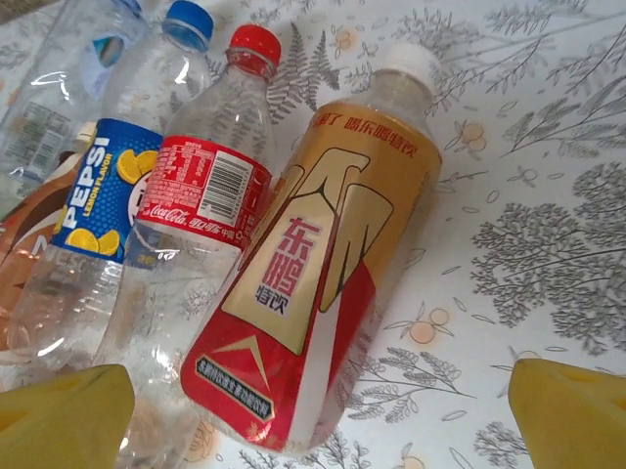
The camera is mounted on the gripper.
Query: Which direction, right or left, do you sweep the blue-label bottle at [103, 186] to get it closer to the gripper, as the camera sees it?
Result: right
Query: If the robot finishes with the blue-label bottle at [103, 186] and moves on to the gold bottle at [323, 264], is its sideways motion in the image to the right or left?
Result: right
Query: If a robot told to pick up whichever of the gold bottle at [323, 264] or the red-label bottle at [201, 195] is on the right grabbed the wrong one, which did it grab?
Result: the red-label bottle
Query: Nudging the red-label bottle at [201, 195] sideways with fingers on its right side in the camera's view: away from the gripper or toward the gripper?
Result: away from the gripper
